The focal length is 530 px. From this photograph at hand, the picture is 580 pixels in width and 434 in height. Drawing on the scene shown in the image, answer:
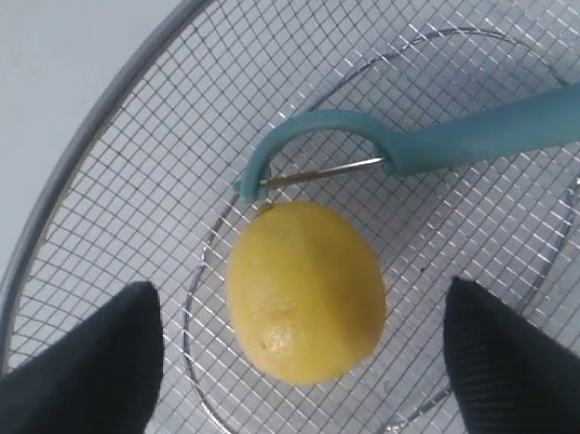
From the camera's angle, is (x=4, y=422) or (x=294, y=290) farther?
(x=294, y=290)

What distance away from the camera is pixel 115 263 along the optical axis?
0.228 m

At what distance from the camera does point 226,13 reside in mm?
220

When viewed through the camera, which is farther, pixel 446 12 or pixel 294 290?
pixel 446 12

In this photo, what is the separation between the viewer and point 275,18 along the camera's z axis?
0.735 feet

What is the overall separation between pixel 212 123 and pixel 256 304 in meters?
0.086

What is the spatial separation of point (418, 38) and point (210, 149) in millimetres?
106

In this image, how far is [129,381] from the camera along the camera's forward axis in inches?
3.99

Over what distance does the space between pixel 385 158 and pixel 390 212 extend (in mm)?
26

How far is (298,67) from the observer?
230 mm

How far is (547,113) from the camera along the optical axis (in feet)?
0.690

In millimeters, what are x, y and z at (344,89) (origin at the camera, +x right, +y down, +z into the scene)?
(24, -57, 232)

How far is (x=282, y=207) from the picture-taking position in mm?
198

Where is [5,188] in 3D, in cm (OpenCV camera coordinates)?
(-12.6, -1.3, 24.0)

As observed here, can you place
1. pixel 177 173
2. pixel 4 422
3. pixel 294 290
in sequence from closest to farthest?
pixel 4 422 → pixel 294 290 → pixel 177 173

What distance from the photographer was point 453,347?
11.4 centimetres

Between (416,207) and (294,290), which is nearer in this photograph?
(294,290)

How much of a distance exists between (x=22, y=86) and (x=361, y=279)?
177 mm

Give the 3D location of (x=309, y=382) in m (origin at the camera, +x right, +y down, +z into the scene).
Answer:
(0.007, 0.056, 0.187)

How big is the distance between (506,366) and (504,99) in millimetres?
171

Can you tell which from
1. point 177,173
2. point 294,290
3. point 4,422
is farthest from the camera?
point 177,173

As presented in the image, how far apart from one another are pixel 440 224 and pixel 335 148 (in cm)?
5.6

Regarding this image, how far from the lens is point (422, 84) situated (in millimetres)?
234
